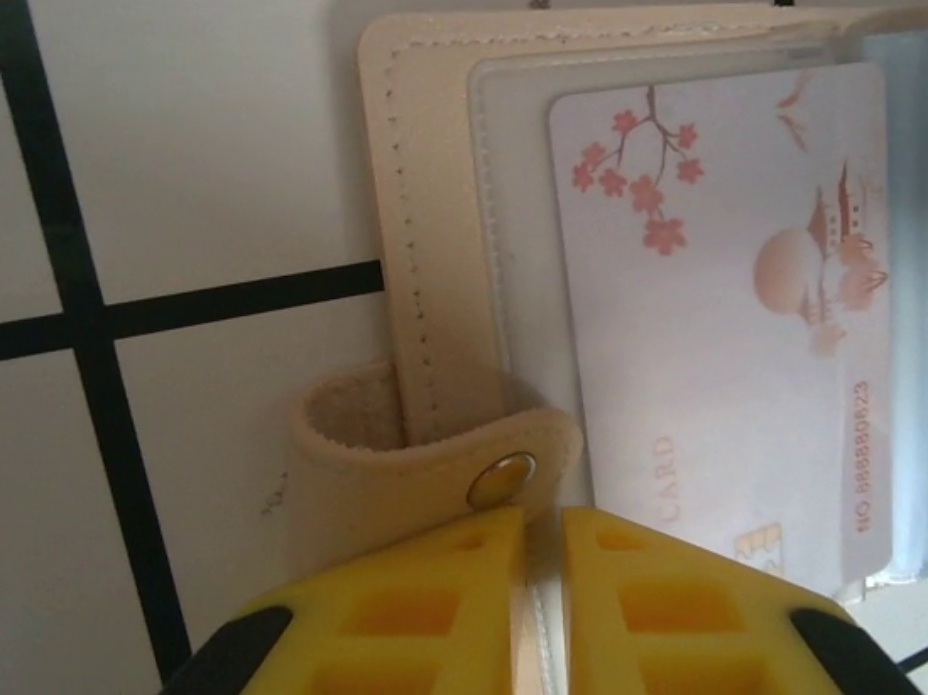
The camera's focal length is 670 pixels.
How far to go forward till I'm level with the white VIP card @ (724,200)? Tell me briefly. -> I'd say 2.1 cm.
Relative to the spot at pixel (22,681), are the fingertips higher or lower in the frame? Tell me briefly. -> In the frame, the fingertips appear higher than the spot at pixel (22,681).
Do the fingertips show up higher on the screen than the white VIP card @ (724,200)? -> No.
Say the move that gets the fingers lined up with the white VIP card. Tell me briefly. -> About 2.6 cm to the right and 4.2 cm up.
